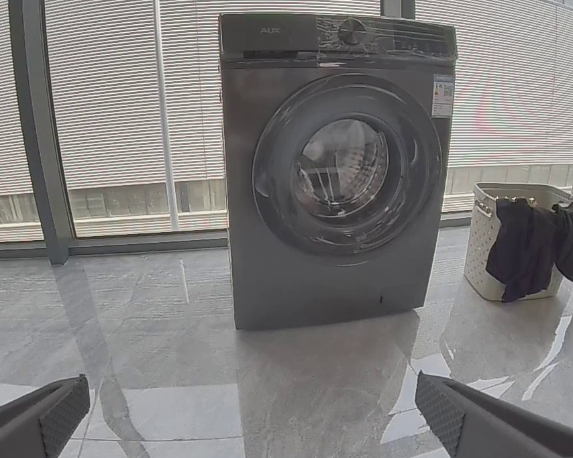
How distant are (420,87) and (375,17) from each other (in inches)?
7.89

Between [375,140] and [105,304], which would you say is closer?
[375,140]

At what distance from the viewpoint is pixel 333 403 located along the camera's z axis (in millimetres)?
770

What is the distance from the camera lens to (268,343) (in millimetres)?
953

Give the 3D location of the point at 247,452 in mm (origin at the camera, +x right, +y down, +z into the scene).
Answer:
(-69, 459, 645)

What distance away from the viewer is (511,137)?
166.6cm

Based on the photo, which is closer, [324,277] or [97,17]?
[324,277]

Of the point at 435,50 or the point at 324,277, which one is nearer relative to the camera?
the point at 435,50

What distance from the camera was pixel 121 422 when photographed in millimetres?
678

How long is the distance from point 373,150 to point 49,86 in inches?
50.36

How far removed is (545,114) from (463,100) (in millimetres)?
607

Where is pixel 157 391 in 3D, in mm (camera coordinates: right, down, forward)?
(-305, 401, 771)

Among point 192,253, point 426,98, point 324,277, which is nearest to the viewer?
point 426,98

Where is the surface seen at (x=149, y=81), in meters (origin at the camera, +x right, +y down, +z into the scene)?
(-0.538, -0.590, 1.247)

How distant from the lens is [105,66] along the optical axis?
1.184 m

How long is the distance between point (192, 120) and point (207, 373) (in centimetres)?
97.2

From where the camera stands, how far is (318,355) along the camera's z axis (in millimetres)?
915

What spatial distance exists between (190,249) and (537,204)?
142.6 cm

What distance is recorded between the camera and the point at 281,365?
2.881ft

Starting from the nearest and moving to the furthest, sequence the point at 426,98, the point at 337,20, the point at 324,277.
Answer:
the point at 337,20
the point at 426,98
the point at 324,277

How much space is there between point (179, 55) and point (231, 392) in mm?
1199

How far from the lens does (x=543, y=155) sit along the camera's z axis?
5.793 ft

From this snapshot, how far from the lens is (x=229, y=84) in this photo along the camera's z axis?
70.3 cm
